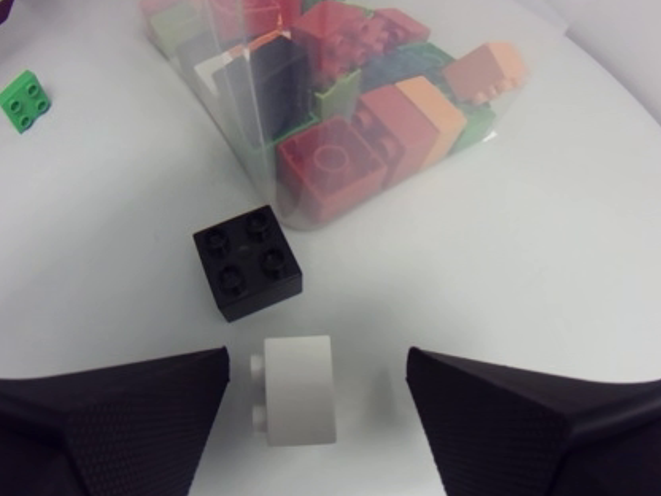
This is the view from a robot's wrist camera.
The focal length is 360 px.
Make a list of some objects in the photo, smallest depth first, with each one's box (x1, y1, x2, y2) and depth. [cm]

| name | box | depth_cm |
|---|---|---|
| red toy brick | [291, 0, 369, 83] | 6.1 |
| red toy brick | [362, 8, 431, 54] | 7.0 |
| black toy brick | [215, 37, 311, 146] | 8.1 |
| green toy brick | [313, 70, 362, 121] | 8.2 |
| green toy brick | [361, 41, 454, 94] | 8.5 |
| white toy brick | [251, 335, 337, 447] | 9.7 |
| red toy brick | [278, 116, 386, 223] | 11.1 |
| orange toy brick | [396, 76, 467, 169] | 11.6 |
| red toy brick | [353, 84, 440, 186] | 11.7 |
| black toy brick | [194, 205, 302, 321] | 12.3 |

